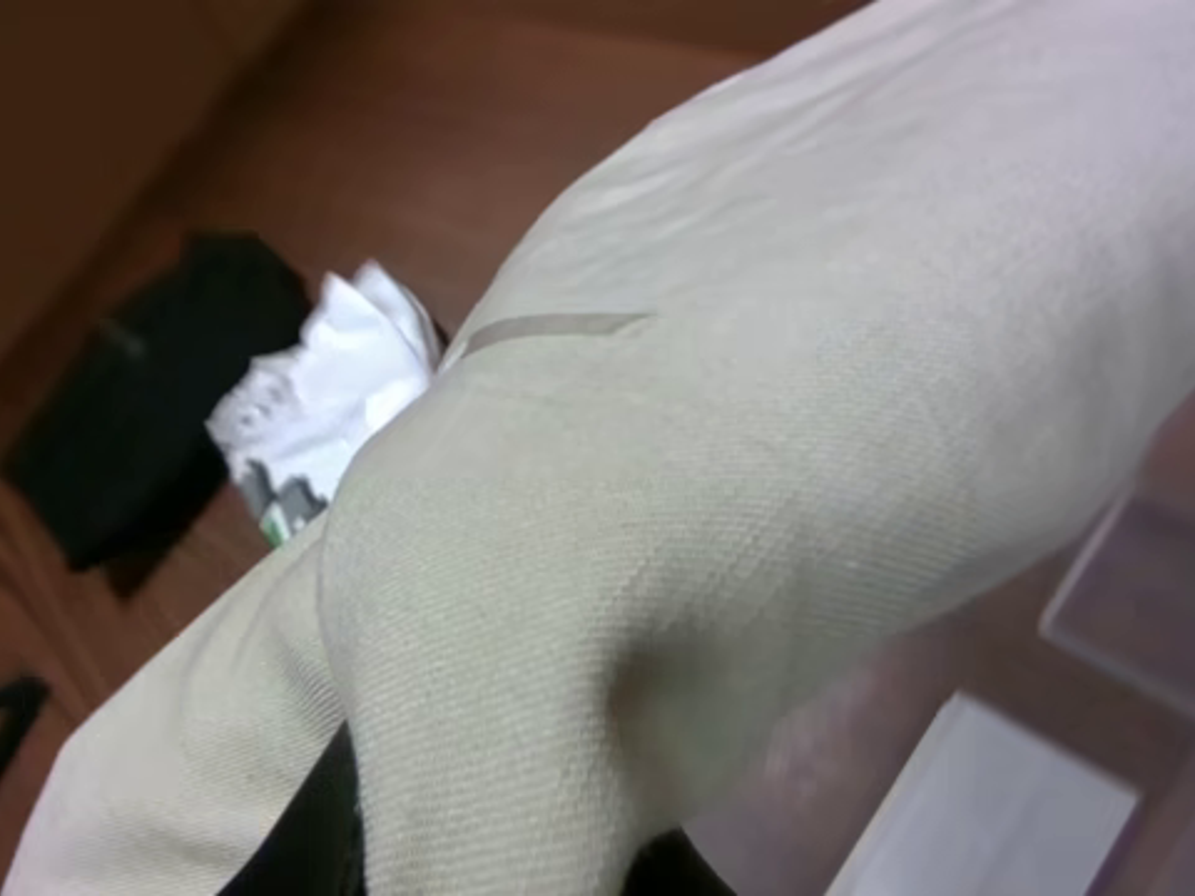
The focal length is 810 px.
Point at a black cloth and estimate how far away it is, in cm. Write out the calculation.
Location: (113, 464)
Edges: (61, 547), (269, 249)
Apparent size = √((269 - 61)² + (547 - 249)²) = 363 px
Real size ≈ 24.9 cm
Depth = focal length · real size / apparent size = 810 · 24.9 / 363 = 55.6 cm
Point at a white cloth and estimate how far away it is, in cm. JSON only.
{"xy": [524, 620], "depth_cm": 7.7}
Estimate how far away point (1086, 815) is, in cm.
29.0
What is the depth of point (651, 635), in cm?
7.8
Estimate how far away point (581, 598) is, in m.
0.078
